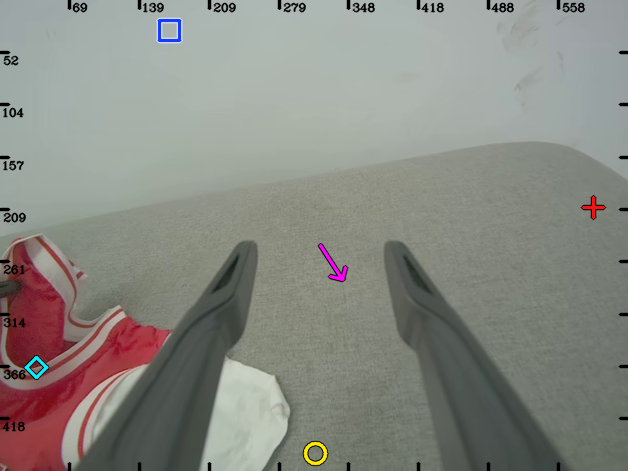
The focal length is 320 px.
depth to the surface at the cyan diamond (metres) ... 0.24
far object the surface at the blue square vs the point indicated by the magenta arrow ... surface at the blue square
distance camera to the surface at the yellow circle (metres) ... 0.19
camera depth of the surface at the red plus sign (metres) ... 0.30
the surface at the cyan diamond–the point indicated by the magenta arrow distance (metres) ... 0.25
